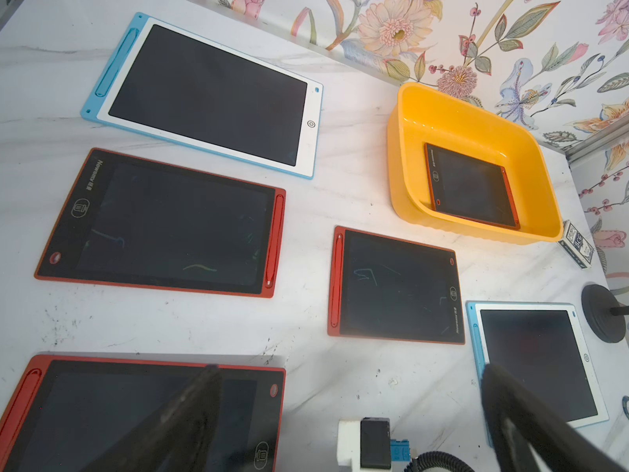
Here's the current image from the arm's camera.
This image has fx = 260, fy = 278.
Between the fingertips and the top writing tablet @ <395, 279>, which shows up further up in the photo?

the top writing tablet @ <395, 279>

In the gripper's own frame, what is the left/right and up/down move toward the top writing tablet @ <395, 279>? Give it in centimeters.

right: 6.2cm, down: 15.4cm

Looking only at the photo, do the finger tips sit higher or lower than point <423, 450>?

higher

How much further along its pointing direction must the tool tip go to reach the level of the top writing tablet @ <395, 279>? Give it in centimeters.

about 26.2cm

